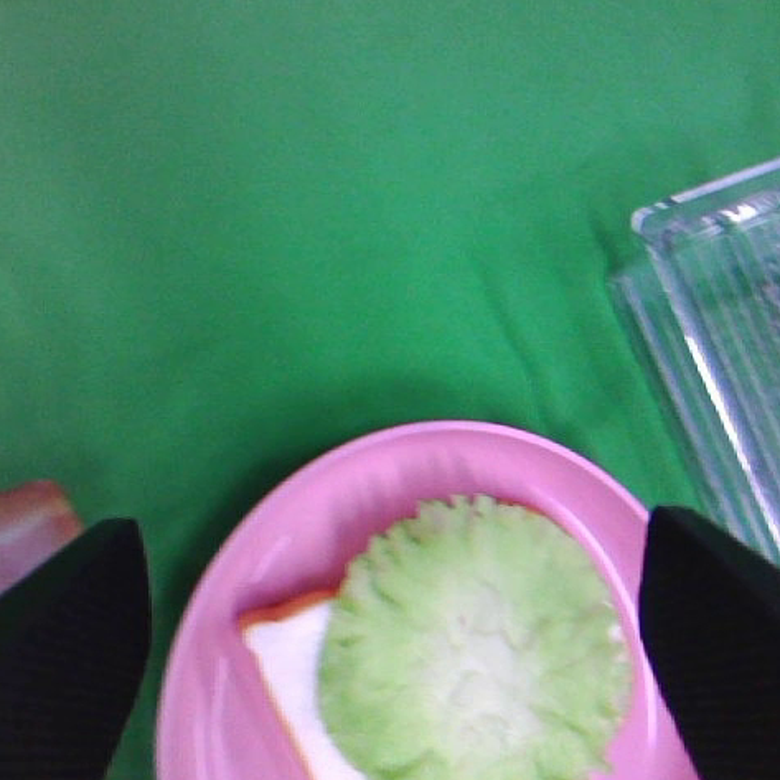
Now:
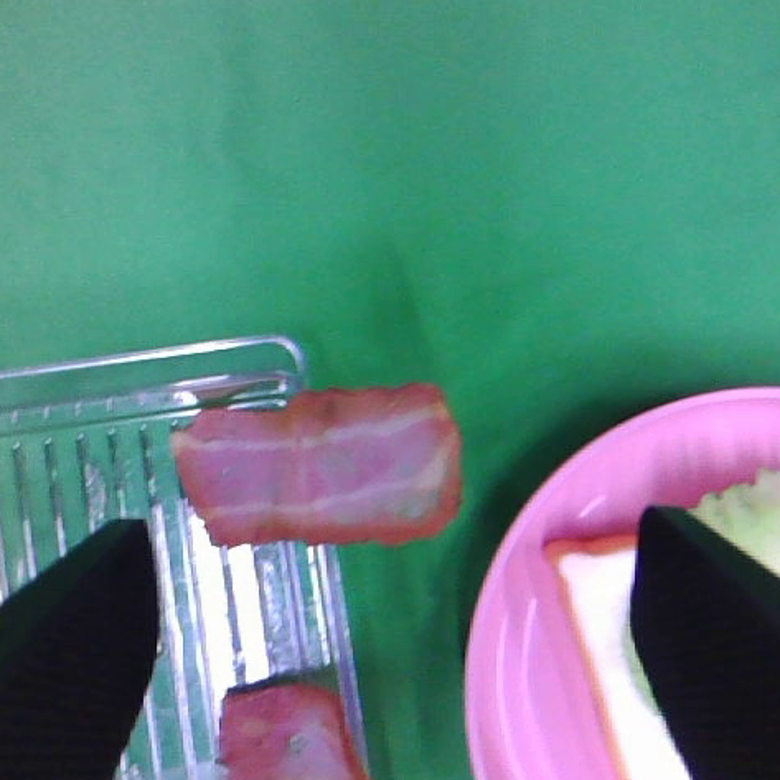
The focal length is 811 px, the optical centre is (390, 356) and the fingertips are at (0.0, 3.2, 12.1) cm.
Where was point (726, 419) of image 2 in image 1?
[388, 457]
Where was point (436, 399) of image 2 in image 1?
[52, 495]
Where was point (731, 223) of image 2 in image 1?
[371, 273]
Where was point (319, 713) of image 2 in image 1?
out of view
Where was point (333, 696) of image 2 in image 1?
out of view
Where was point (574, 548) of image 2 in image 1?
[260, 617]
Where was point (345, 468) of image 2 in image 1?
out of view
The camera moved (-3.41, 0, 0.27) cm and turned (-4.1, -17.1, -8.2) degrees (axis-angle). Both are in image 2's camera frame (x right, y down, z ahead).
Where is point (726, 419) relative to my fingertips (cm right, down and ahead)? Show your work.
Match in image 1: (388, 457)
Lens distortion: small
Without the rotation = (388, 457) rotated by (4.1, 17.1, 8.2) degrees = (625, 418)
Shift in x = 625 - 726 = -101 px
Pixels from centre = 625 - 390 = 235 px
Depth = (focal length × move right - pixels from centre × move ahead) / shift = (811 × (-3.41) - 235 × 0.27) / (-101) = (-2765.51 - 63.45) / (-101) = -2828.96 / (-101) = 28.0 cm
Right of the camera = (x - centre x) × depth / focal length = (726 - 390) × 28.0 / 811 = 11.6 cm
Down from the camera = (y - centre y) × depth / focal length = (419 - 356) × 28.0 / 811 = 2.2 cm
Offset = (right, down, depth) - fingertips = (11.6, 2.2, 28.0) - (0.0, 3.2, 12.1) = (11.6, -1.0, 15.9) cm
Is that point where the fingertips would close? no
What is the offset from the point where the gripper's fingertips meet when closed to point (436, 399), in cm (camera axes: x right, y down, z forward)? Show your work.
Match in image 1: (52, 495)
Lens distortion: small
Without the rotation = (52, 495) rotated by (4.1, 17.1, 8.2) degrees = (302, 399)
Shift in x = 302 - 436 = -134 px
Pixels from centre = 302 - 390 = -88 px
Depth = (focal length × move right - pixels from centre × move ahead) / shift = (811 × (-3.41) - (-88) × 0.27) / (-134) = (-2765.51 - (-23.76)) / (-134) = -2741.75 / (-134) = 20.5 cm
Right of the camera = (x - centre x) × depth / focal length = (436 - 390) × 20.5 / 811 = 1.2 cm
Down from the camera = (y - centre y) × depth / focal length = (399 - 356) × 20.5 / 811 = 1.1 cm
Offset = (right, down, depth) - fingertips = (1.2, 1.1, 20.5) - (0.0, 3.2, 12.1) = (1.2, -2.1, 8.4) cm
Is that point where the fingertips would close? no
